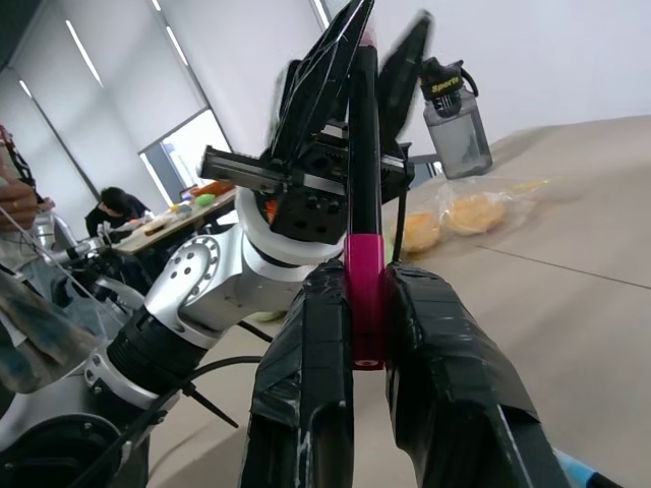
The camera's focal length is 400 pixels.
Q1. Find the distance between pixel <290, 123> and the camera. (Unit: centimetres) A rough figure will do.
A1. 15

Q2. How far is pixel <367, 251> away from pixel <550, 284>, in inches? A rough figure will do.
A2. 11

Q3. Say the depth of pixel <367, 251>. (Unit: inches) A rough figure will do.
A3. 4

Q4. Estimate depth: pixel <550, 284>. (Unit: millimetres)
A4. 316

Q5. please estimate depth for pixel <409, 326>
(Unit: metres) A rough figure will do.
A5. 0.07

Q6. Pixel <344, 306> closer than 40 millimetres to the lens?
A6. No

